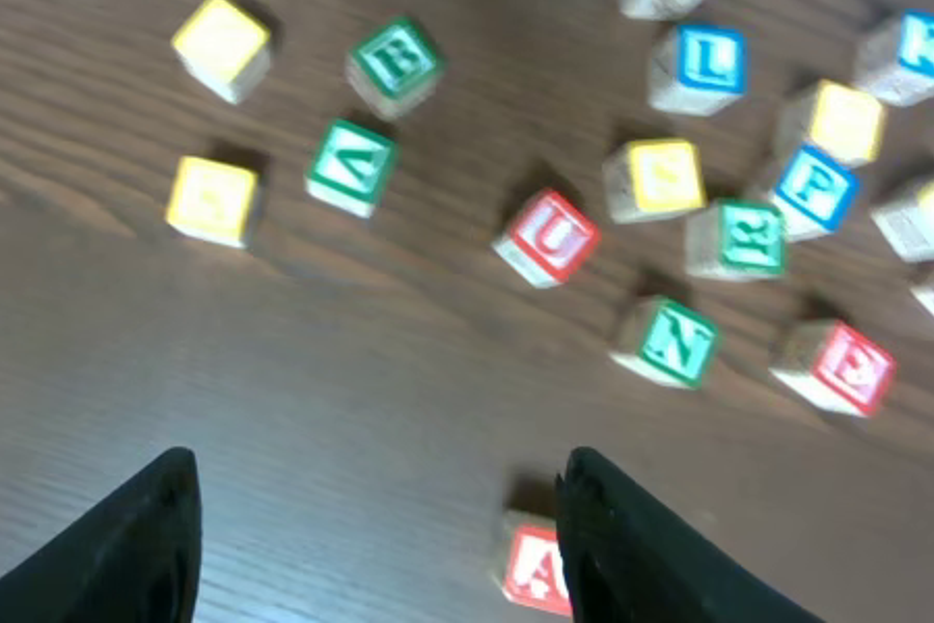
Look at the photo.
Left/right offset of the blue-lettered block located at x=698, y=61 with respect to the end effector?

My estimate is 14.8 cm right.

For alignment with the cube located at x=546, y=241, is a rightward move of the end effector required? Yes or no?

Yes

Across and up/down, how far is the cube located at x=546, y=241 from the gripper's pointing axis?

It's 7.4 cm right and 5.3 cm down in the gripper's frame.

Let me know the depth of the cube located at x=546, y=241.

29.1 cm, roughly.

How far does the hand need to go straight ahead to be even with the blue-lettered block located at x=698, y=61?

24.3 cm forward.

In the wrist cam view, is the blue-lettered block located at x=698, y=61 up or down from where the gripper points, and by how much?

Around 1.4 cm up, I think.

